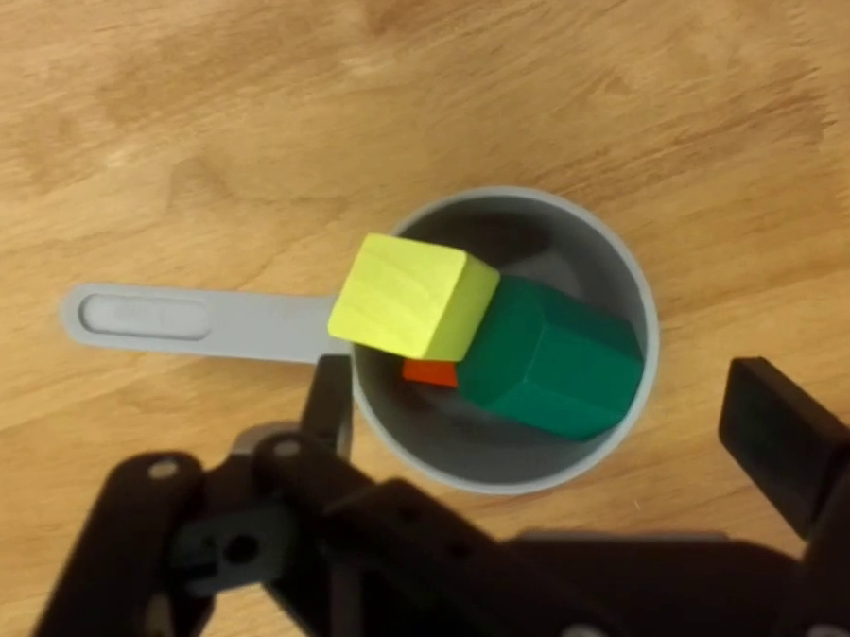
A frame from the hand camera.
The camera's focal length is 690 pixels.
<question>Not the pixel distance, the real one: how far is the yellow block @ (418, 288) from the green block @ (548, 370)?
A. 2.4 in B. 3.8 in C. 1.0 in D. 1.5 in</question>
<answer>D. 1.5 in</answer>
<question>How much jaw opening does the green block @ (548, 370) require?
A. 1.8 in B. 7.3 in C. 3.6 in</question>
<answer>A. 1.8 in</answer>
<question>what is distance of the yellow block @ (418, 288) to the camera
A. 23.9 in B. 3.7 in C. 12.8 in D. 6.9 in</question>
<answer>D. 6.9 in</answer>
